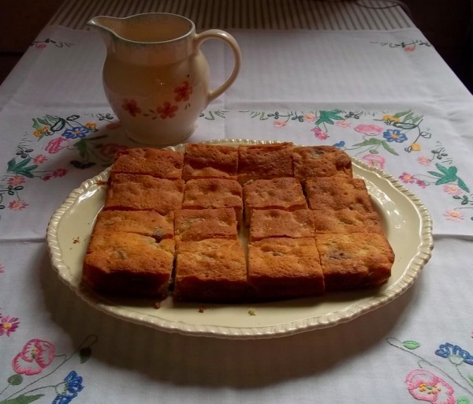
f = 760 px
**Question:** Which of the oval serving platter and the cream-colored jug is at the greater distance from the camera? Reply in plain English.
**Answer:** That would be the cream-colored jug.

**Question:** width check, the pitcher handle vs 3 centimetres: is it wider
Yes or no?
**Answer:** Yes.

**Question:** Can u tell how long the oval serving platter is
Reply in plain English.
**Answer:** close to 33.3 centimetres

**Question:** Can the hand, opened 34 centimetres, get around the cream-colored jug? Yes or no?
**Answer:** Yes.

